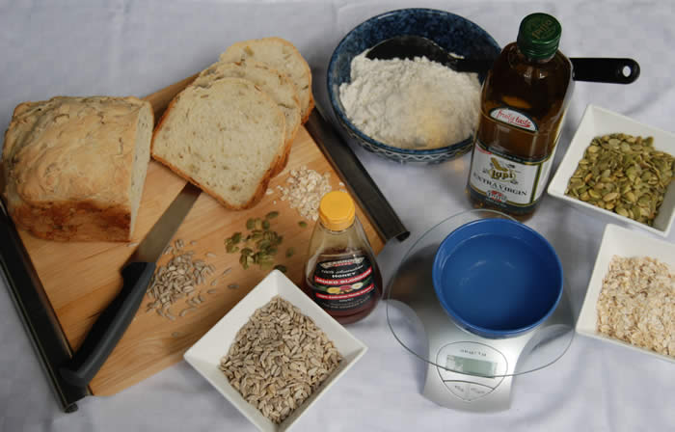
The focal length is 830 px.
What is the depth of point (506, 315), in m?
0.76
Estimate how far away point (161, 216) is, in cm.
90.2
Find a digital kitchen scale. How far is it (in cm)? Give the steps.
Location: (459, 348)
Opposite edges: (397, 271), (513, 377)
Size in the image = √((513 − 397)² + (377 − 271)²) = 157 px
True size ≈ 14.9 cm
Distance = focal length × true size / size in the image = 830 × 14.9 / 157 = 78.8 cm
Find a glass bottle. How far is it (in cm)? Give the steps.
Location: (521, 120)
Opposite edges: (499, 210), (544, 13)
Size in the image = √((544 − 499)² + (210 − 13)²) = 202 px
True size ≈ 18.2 cm
Distance = focal length × true size / size in the image = 830 × 18.2 / 202 = 74.8 cm
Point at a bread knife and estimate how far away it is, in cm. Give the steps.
Location: (128, 292)
Opposite edges: (74, 385), (192, 184)
Size in the image = √((192 − 74)² + (385 − 184)²) = 233 px
True size ≈ 22.9 cm
Distance = focal length × true size / size in the image = 830 × 22.9 / 233 = 81.6 cm
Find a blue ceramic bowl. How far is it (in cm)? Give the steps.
Location: (397, 26)
Opposite edges: (349, 134), (451, 14)
Size in the image = √((451 − 349)² + (134 − 14)²) = 157 px
True size ≈ 18.1 cm
Distance = focal length × true size / size in the image = 830 × 18.1 / 157 = 95.7 cm
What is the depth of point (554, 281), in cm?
76.0
